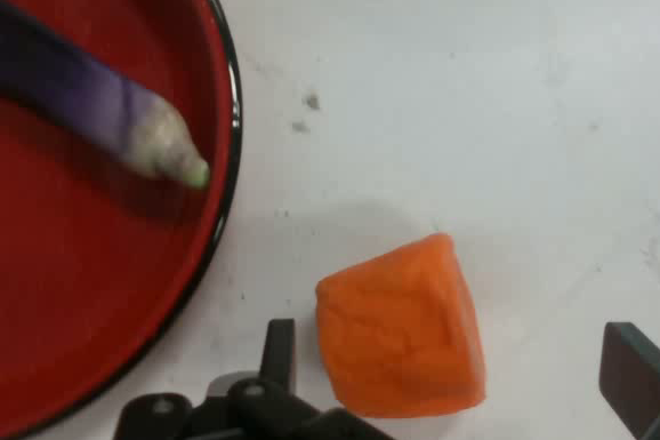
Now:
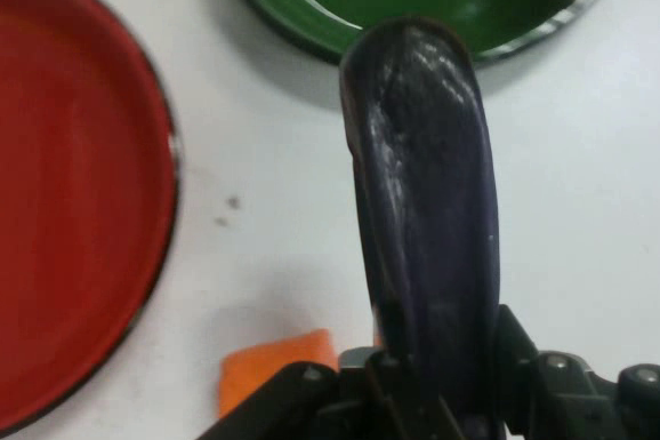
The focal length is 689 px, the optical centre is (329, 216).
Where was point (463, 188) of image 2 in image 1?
out of view
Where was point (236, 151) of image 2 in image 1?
[307, 40]
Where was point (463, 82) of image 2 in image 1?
out of view
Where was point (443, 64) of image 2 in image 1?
out of view
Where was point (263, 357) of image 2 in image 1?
[381, 272]
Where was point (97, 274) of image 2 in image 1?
[153, 203]
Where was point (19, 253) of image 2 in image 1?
[56, 186]
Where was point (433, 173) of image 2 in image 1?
out of view
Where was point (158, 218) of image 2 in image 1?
[223, 120]
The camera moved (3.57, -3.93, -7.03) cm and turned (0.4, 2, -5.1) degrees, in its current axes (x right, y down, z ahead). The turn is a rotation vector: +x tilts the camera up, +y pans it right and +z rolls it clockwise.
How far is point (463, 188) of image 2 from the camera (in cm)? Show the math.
Same point in image 1: out of view, so can't triangulate
Depth ≈ 16.0 cm
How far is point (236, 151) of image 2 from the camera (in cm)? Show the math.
Same point in image 1: (307, 40)
Lens distortion: small
Corrected for the turn = (307, 40) rotated by (-0.4, -2, 5.1) degrees = (299, 43)
Shift in y = 43 - 151 = -108 px
Pixels from centre = 43 - 216 = -173 px
Depth = (focal length × move down - pixels from centre × move ahead) / shift = (689 × (-3.93) - (-173) × (-7.03)) / (-108) = (-2707.77 - 1216.19) / (-108) = -3923.96 / (-108) = 36.3 cm
